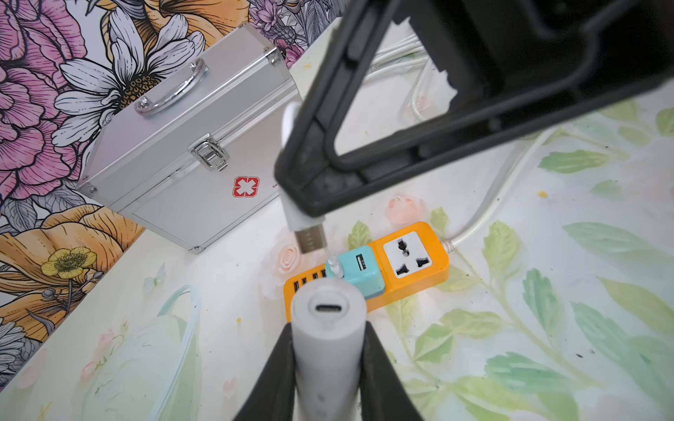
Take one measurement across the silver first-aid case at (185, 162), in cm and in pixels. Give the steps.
Real size: about 24.6 cm
Endpoints: (118, 212), (294, 83)
Size in pixels = sqrt((294 - 118)^2 + (212 - 83)^2) = 218 px
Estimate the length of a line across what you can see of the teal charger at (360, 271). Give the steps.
Real size: about 4.1 cm
Endpoints: (353, 250), (370, 298)
Size in pixels = sqrt((370 - 353)^2 + (298 - 250)^2) = 51 px
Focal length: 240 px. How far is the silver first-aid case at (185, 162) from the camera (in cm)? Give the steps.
Depth = focal length * real size / size in pixels = 240 * 24.6 / 218 = 27.1 cm
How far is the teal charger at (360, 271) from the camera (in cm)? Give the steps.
Depth = focal length * real size / size in pixels = 240 * 4.1 / 51 = 19.3 cm
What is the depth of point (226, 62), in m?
0.278
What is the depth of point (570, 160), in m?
0.240
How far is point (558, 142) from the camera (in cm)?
25.3
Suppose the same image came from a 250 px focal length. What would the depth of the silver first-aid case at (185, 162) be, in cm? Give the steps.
Depth = focal length * real size / size in pixels = 250 * 24.6 / 218 = 28.2 cm
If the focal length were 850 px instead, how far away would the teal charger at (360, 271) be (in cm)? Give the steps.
Depth = focal length * real size / size in pixels = 850 * 4.1 / 51 = 68.3 cm
